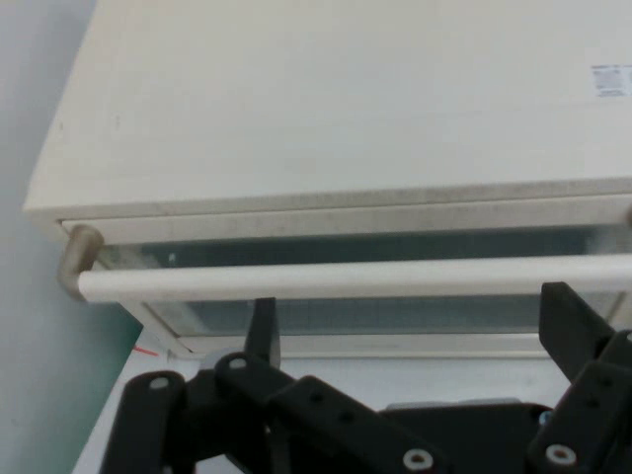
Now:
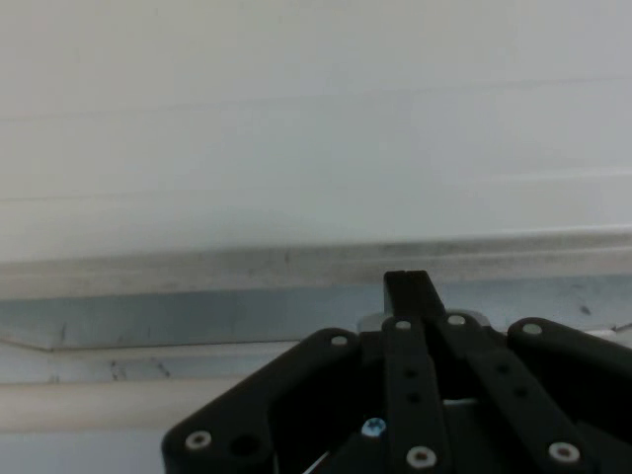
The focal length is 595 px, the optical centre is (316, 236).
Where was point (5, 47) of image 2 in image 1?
[215, 96]
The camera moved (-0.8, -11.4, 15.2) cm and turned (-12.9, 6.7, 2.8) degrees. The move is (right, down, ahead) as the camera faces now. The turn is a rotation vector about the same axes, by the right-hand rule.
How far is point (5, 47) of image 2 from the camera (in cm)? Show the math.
In image 1: (215, 96)
Lens distortion: small
With the camera's turn undone = (215, 96) rotated by (12.9, -6.7, -2.8) degrees = (118, -55)
Shift in x = 118 - 5 = 113 px
Pixels from centre = 118 - 316 = -198 px
Depth = (focal length * move right - pixels from centre * move ahead) / shift = (595 * (-0.8) - (-198) * 15.2) / 113 = (-476 - (-3009.6)) / 113 = 2533.6 / 113 = 22.4 cm
